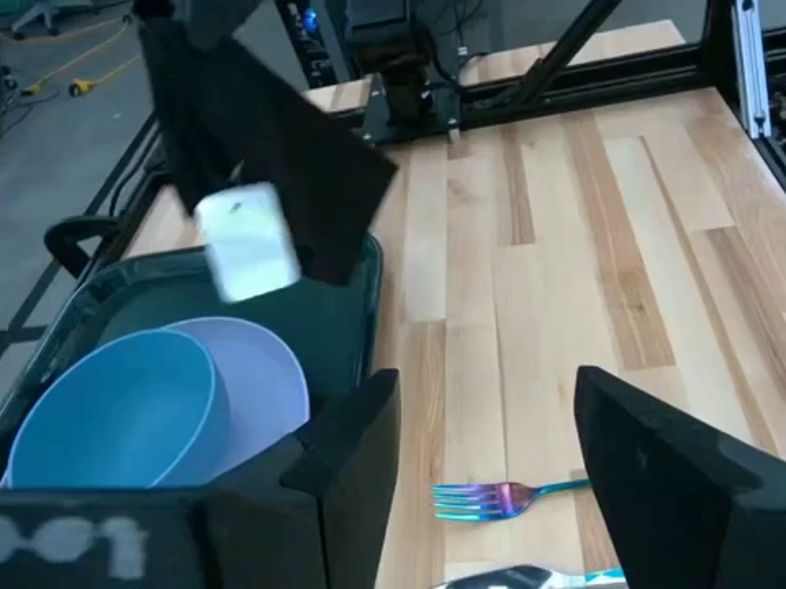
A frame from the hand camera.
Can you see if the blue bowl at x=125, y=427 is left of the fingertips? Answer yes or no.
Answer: yes
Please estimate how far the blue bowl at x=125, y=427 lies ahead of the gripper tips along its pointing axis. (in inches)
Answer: 10.5 inches
